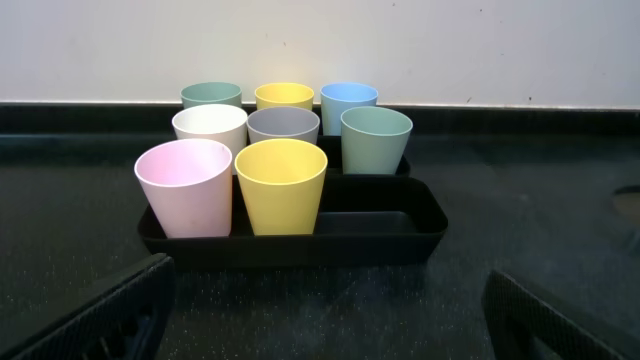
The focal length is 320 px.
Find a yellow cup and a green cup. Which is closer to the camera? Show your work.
Yellow cup: at (281, 164), depth ≈ 31.7 cm
Green cup: at (365, 159), depth ≈ 35.2 cm
Compare the depths: 31.7 < 35.2
Answer: yellow cup
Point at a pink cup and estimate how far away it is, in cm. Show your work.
Position in the image: (183, 169)
Endpoints: (183, 140), (183, 237)
Size in pixels = 237 − 140 = 97 px
True size ≈ 8.8 cm
Distance = focal length × true size / size in pixels = 320 × 8.8 / 97 = 29.0 cm
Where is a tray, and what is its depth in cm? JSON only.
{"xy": [381, 224], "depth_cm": 34.8}
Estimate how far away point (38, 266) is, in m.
0.284
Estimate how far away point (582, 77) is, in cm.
53.8
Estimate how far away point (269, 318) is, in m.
0.252
